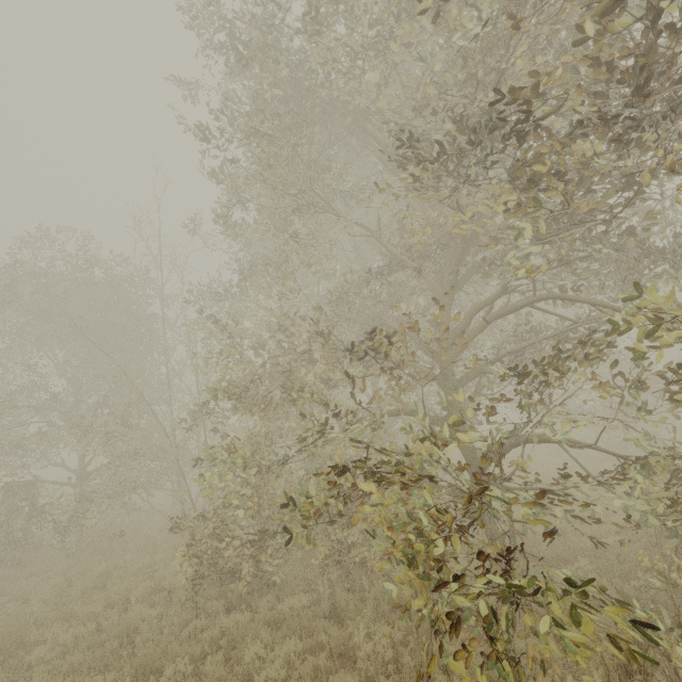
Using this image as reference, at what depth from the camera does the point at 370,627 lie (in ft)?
21.8

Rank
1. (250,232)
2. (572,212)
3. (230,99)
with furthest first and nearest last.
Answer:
1. (250,232)
2. (230,99)
3. (572,212)

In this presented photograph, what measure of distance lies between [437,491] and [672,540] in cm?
313

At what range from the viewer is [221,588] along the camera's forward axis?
8.71 metres

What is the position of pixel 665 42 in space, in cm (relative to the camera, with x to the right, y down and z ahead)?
(427, -393, 448)

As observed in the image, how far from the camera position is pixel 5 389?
1342 centimetres

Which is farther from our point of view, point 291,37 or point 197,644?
point 197,644

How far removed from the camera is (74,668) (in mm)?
6863

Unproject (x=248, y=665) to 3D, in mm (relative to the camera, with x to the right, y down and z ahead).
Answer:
(-1619, 5698, 5988)

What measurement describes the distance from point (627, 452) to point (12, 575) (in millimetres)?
24420

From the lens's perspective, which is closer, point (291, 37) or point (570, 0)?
point (570, 0)

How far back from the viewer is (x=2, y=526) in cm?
1201

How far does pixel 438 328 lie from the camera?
8.06 metres

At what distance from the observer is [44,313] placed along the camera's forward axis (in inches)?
507

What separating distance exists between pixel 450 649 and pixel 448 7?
902cm

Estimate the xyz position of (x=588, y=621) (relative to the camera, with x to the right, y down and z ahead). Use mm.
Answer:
(1875, 2125, 2580)

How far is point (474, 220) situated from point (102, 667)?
37.1 feet

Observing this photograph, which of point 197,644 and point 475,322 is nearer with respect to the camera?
point 197,644

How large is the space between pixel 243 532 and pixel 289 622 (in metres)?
2.10

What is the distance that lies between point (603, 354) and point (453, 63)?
4.92m

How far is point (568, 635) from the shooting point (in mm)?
2660

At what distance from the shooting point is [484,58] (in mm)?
4867

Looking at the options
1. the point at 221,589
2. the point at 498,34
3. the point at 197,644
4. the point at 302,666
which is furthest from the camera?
the point at 221,589
